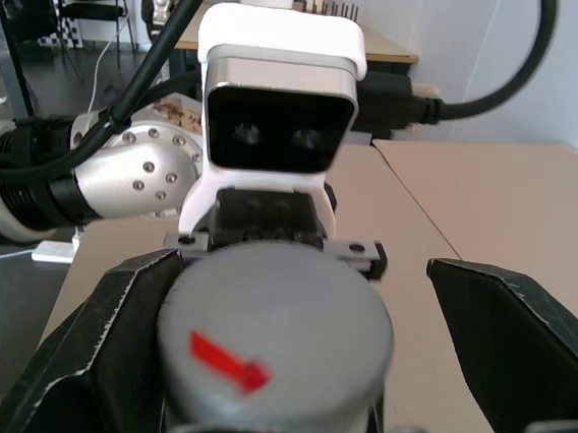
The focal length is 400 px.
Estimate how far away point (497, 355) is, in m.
0.074
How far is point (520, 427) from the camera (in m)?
0.068
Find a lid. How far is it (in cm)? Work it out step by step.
Position in the image: (273, 335)
Edges: (158, 315), (385, 372)
Size in the image = √((385 - 158)² + (372 - 315)²) = 234 px
Real size ≈ 4.5 cm
Distance from the camera = focal length · real size / size in the image = 400 · 4.5 / 234 = 7.7 cm
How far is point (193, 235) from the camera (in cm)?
13.6
